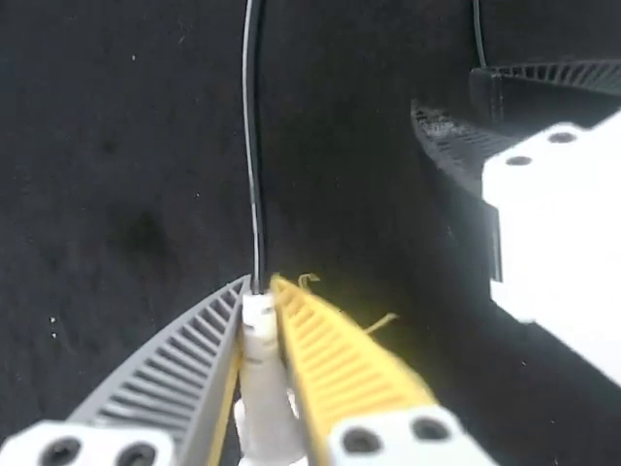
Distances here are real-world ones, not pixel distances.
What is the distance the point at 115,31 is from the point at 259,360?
17.7 centimetres

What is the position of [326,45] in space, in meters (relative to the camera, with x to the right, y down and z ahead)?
(0.013, -0.084, 0.204)

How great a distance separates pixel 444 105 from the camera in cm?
19.8

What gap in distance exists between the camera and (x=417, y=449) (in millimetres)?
69

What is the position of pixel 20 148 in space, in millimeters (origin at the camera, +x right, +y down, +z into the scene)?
(-131, -37, 209)

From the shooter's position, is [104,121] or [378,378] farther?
[104,121]

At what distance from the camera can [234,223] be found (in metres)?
0.198

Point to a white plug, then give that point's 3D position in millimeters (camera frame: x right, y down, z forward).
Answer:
(260, 388), at (-10, 44, 120)

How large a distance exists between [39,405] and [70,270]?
6.0 cm

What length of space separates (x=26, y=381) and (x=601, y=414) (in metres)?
0.245

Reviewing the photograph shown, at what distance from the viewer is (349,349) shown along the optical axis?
100 millimetres

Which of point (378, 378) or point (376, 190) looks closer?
point (378, 378)

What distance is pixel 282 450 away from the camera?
12.4 cm

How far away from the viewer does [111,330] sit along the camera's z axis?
0.196m

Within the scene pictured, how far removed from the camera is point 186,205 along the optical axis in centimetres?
20.1

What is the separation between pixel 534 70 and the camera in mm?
155
